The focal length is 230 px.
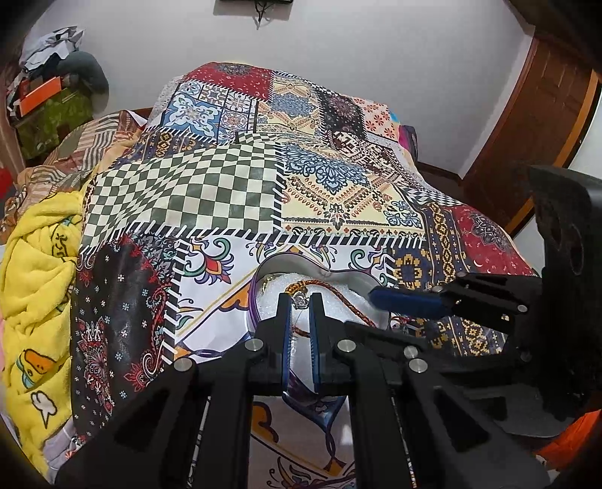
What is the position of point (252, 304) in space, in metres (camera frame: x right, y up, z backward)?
(-0.031, -0.039, -0.139)

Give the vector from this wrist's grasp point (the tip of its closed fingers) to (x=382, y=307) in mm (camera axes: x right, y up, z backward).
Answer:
(60, -14, -29)

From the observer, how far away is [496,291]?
4.16 inches

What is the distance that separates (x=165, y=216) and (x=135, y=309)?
3.37 inches

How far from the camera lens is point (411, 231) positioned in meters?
0.242

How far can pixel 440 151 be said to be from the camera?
1642 mm

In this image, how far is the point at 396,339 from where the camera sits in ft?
0.323

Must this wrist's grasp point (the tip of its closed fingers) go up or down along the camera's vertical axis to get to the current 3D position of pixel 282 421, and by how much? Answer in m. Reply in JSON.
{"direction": "down", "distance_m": 0.077}

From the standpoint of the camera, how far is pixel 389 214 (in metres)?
0.254

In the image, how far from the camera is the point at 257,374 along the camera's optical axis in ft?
0.224

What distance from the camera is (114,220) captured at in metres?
0.184

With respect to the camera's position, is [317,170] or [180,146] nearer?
[317,170]

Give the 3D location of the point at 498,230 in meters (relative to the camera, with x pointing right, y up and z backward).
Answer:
(0.349, 0.021, -0.300)

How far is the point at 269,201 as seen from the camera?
0.227 m

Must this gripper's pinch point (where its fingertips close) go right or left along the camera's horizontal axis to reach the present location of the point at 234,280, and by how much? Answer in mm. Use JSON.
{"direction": "left", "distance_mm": 53}

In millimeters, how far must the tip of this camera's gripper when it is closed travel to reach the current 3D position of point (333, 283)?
50

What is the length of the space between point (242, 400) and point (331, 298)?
0.379 ft

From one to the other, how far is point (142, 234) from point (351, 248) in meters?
0.196

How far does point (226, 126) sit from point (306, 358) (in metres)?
0.489

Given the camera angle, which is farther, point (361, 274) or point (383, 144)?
point (383, 144)

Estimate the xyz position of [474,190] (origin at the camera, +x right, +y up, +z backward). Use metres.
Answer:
(1.587, 0.481, -1.655)

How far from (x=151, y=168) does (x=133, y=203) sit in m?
0.058

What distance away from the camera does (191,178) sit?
20.2cm

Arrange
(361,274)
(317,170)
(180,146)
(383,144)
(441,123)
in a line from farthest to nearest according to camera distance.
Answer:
(441,123) > (383,144) > (180,146) > (317,170) > (361,274)

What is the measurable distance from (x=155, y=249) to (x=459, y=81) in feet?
6.577

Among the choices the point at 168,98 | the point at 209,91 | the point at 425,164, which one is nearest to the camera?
the point at 168,98

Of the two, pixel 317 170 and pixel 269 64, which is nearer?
pixel 317 170
